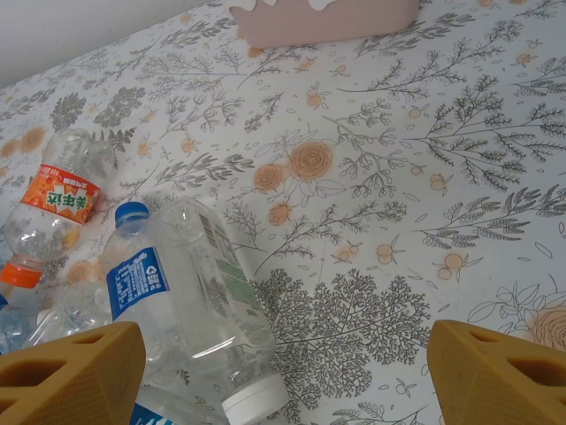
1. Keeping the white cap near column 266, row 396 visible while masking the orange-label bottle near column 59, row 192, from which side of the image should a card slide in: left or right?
Left
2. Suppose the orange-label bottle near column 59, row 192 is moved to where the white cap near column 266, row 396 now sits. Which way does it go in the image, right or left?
Right
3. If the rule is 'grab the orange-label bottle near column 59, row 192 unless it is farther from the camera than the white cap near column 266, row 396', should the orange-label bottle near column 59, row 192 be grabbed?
No
